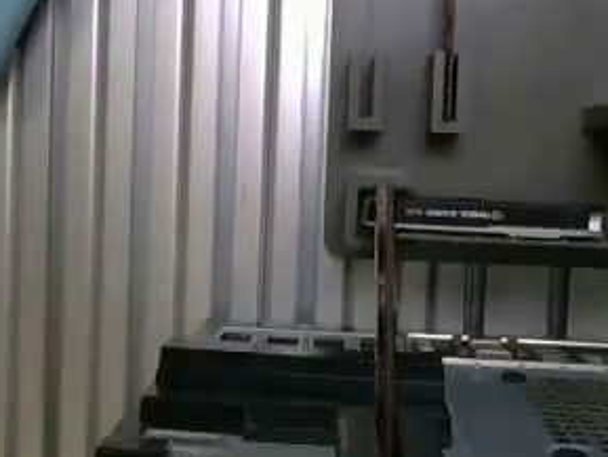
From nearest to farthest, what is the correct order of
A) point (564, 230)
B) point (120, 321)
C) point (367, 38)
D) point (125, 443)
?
point (125, 443), point (564, 230), point (367, 38), point (120, 321)

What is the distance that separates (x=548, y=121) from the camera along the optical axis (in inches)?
14.78

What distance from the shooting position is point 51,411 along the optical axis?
1.327ft

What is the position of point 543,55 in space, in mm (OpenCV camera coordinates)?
(109, -78, 373)

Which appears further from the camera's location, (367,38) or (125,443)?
(367,38)

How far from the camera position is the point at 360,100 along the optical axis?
36.6cm

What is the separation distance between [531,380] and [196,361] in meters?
0.13

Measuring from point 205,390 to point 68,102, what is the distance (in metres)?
0.20

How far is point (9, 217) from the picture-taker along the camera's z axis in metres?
0.40

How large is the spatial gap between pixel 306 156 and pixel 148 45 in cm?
9.1

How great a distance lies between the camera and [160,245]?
39.5cm

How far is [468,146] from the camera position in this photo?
0.38 meters

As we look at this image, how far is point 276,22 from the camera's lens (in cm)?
38.4

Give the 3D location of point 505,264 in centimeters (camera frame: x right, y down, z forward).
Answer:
(9.5, 1.7, 38.9)

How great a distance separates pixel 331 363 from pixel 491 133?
16.5 cm

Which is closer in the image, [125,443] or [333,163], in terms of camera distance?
[125,443]

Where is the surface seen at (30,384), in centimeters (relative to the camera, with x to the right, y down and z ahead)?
(-13.1, 7.5, 40.4)

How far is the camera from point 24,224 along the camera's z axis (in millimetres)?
397

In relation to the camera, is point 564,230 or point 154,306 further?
point 154,306

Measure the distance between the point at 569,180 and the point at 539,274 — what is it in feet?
0.15

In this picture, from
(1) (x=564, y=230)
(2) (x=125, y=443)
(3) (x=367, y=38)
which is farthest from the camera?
(3) (x=367, y=38)

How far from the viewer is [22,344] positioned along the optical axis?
15.84 inches
